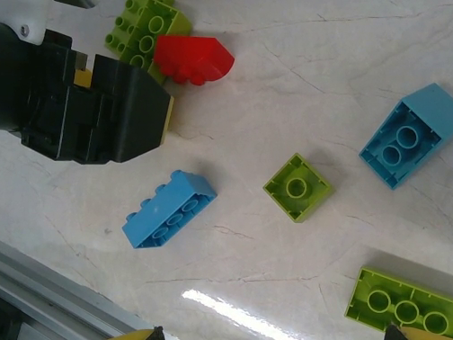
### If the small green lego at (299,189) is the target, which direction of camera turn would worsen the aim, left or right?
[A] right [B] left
B

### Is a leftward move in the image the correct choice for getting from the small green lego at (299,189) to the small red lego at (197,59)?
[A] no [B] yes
B

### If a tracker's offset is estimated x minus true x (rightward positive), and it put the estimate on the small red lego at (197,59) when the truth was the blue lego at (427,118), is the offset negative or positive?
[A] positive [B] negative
B

